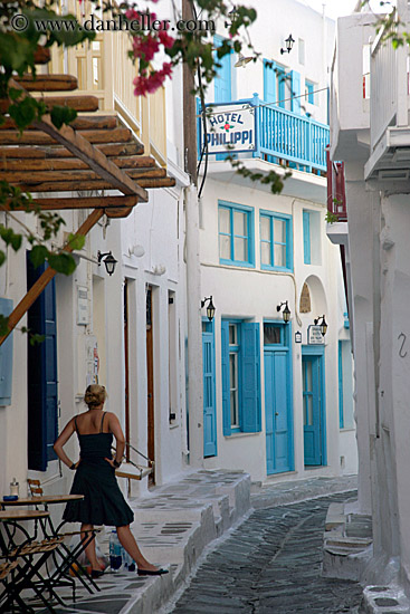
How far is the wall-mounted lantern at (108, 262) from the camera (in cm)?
1748.8
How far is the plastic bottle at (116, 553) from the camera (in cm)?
1373.9
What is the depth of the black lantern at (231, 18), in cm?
610.4
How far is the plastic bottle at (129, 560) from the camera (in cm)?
1372.6
